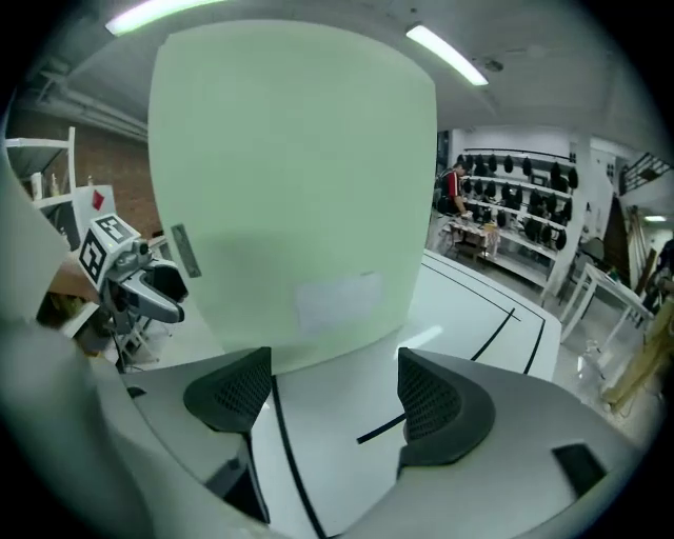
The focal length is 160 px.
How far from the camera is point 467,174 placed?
2.024 meters

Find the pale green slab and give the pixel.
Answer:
(285,178)

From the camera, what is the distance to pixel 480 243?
1.689 metres
